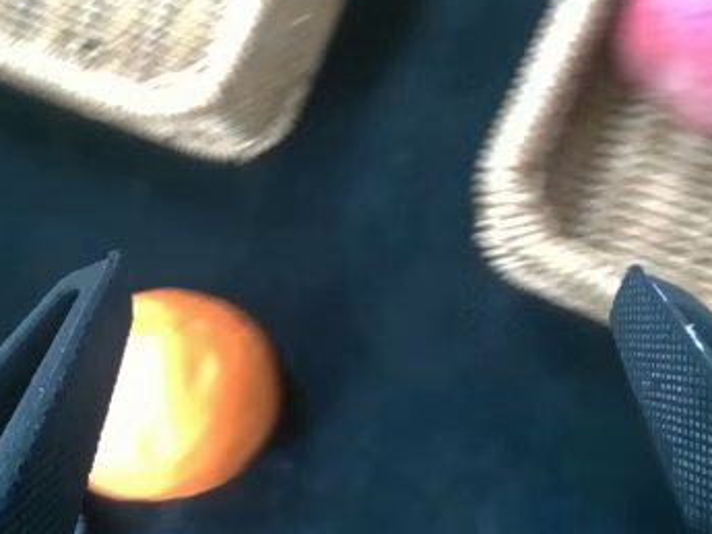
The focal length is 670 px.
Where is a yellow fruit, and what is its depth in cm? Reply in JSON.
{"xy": [195, 403], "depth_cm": 20.1}
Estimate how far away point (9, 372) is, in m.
0.093
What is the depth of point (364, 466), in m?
0.252
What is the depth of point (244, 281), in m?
0.263
